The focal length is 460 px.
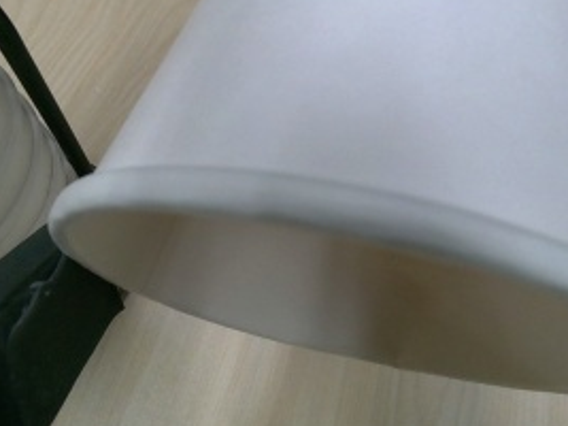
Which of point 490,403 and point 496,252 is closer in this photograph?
point 496,252

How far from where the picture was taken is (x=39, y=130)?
14.8 centimetres

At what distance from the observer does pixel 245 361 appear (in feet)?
0.642

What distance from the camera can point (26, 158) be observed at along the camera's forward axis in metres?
0.137

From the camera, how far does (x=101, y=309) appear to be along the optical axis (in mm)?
86

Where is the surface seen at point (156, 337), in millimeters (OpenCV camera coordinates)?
(-55, 53, 198)

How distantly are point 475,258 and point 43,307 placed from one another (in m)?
0.060

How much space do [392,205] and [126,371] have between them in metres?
0.183

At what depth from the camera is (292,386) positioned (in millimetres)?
192

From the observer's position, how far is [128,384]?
188 millimetres

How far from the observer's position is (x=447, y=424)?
7.42 inches

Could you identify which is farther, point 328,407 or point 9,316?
point 328,407

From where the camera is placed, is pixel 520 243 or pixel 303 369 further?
pixel 303 369

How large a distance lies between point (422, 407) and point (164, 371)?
0.349 feet

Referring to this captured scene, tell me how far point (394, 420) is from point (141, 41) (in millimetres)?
249

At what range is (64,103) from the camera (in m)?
0.254

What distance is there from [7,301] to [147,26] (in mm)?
265

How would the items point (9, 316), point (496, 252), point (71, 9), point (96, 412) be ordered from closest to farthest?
point (496, 252), point (9, 316), point (96, 412), point (71, 9)

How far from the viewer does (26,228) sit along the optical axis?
0.142 meters

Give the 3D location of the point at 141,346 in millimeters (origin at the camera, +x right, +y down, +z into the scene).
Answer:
(-61, 57, 196)

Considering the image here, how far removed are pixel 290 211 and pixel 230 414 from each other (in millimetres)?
169

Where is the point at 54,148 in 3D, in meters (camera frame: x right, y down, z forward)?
(-0.081, -0.023, 0.159)

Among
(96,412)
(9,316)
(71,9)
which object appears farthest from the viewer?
(71,9)
